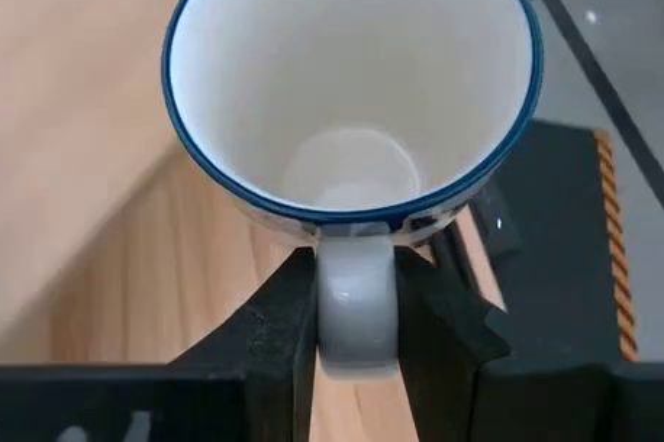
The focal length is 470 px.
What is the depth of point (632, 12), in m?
1.82
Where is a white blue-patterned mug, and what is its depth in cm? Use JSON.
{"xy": [353, 58], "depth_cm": 15.0}
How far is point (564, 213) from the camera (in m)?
1.36
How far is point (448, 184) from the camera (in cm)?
10.0
